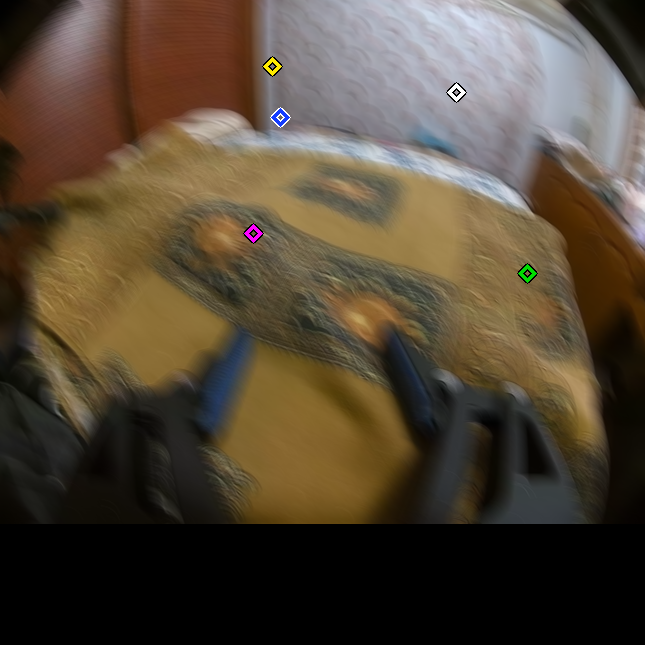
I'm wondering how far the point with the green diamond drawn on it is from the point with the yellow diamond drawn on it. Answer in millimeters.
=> 2488
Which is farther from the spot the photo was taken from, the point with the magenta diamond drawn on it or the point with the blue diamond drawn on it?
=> point with the blue diamond drawn on it
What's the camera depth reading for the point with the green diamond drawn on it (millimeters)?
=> 143
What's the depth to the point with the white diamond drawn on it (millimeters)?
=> 1332
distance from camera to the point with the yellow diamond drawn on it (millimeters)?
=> 1707
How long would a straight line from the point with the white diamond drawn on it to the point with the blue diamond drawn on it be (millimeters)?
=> 1597
